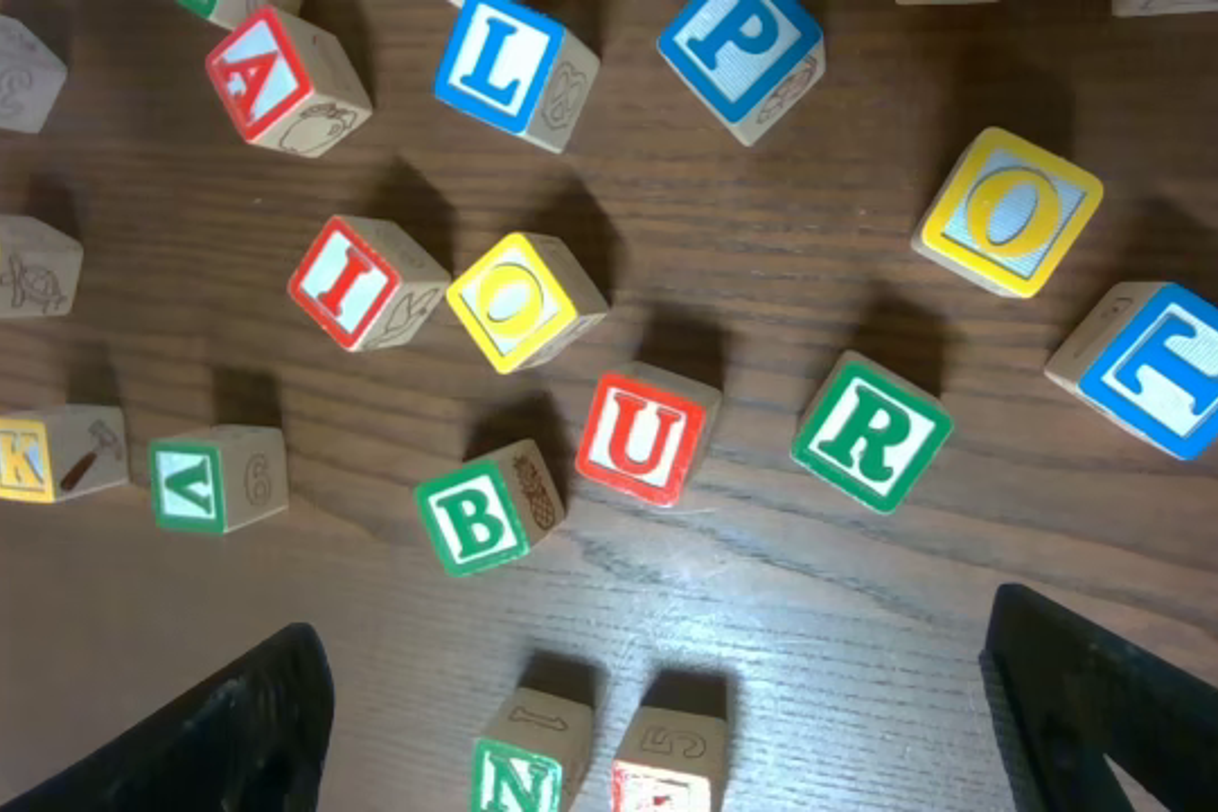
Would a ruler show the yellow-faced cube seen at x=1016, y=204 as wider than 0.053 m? No.
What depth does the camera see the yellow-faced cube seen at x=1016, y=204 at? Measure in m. About 0.165 m from the camera.
